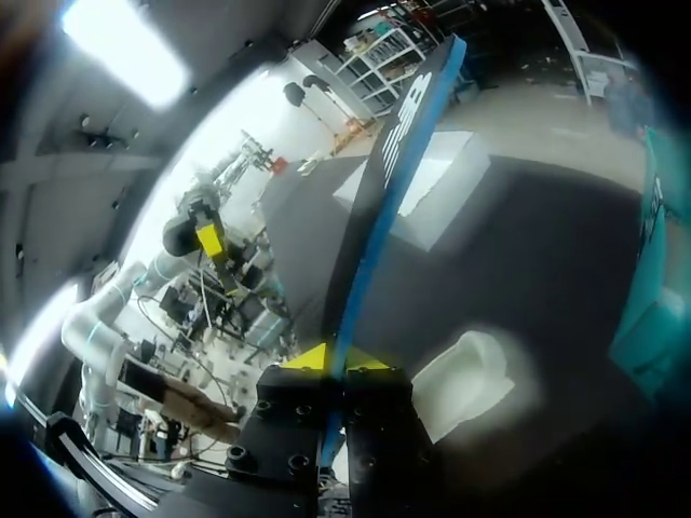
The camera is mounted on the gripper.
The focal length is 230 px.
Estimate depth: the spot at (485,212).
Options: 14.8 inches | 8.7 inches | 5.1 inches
14.8 inches
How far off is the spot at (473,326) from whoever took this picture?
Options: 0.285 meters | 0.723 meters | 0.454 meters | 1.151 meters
0.285 meters
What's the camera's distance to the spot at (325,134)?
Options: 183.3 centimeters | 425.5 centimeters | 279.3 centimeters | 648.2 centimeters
425.5 centimeters
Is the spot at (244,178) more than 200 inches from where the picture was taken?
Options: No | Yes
No
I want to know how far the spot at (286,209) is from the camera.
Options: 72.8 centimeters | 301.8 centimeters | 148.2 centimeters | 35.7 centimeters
148.2 centimeters
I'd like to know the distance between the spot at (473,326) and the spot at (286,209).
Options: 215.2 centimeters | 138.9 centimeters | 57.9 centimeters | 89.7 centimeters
138.9 centimeters
